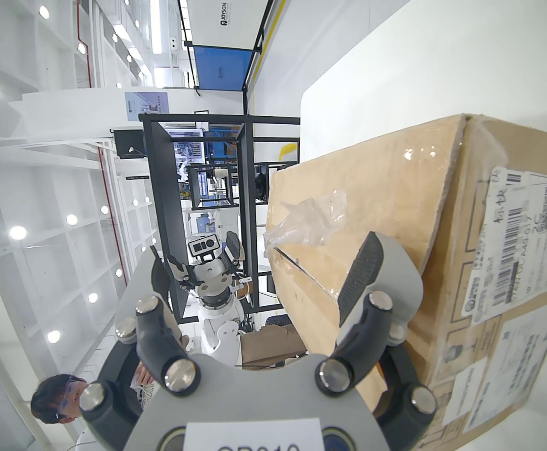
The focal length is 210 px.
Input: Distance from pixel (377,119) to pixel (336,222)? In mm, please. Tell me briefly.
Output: About 268 mm.
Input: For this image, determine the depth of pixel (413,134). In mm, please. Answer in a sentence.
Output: Pixel (413,134) sits about 99 mm away.
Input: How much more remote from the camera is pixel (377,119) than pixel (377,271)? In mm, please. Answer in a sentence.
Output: Depth difference is 249 mm.
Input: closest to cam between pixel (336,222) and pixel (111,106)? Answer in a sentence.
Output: Pretty sure it's pixel (336,222).
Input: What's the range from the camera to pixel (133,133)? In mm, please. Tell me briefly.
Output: Depth: 2847 mm.
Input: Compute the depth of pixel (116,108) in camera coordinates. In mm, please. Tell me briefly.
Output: Roughly 2694 mm.
